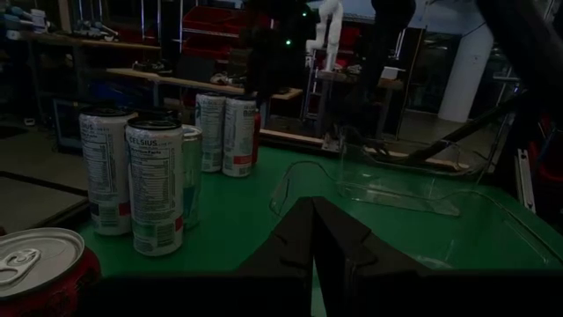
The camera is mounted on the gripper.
1. Estimate the physical length of the binned can at (x=155, y=136) from the picture. Tell me briefly.
I'd guess 160 mm.
